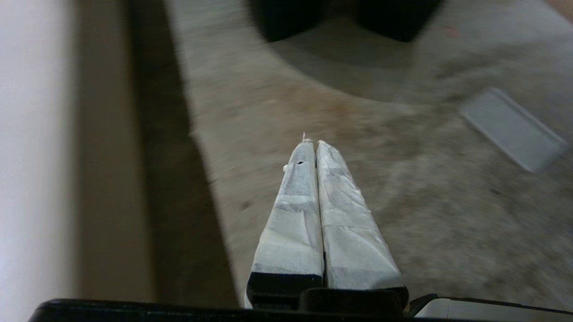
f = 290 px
Tell me the distance from the viewpoint to the surface at [246, 211]. A rough figure will do. Reply in plain English. Answer: Its depth is about 731 millimetres.
What depth does the camera see the surface at [422, 98] at? A rough figure will do. Reply in plain English. Answer: Estimated at 927 millimetres.
which one is more distant the surface at [401, 126] or the surface at [477, 66]
Reply in plain English. Answer: It's the surface at [477, 66].
How do the surface at [146, 175] and the surface at [73, 167] compare, which is closer to the camera? Reply in plain English. Answer: The surface at [73, 167] is closer to the camera.
Along the viewing direction, how far away is the surface at [407, 33]? A rough figure will do. Reply in plain English. Answer: I'd estimate 1028 millimetres.
If you stretched a string from the surface at [146, 175] straight to the surface at [422, 98], how long would it be? A rough figure will do. Reply in plain English. Answer: approx 859 millimetres
